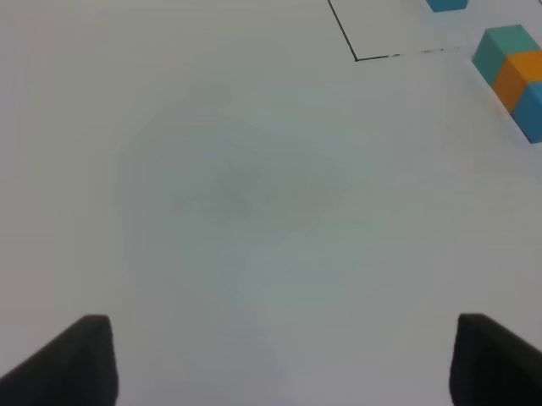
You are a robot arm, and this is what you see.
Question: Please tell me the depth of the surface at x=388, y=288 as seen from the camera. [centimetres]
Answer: 38.9 centimetres.

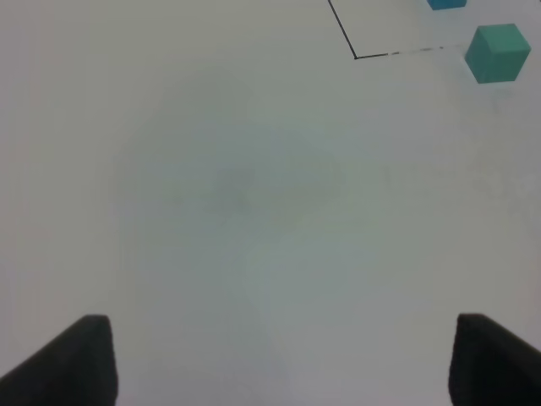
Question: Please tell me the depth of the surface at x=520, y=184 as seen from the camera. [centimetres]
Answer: 45.7 centimetres.

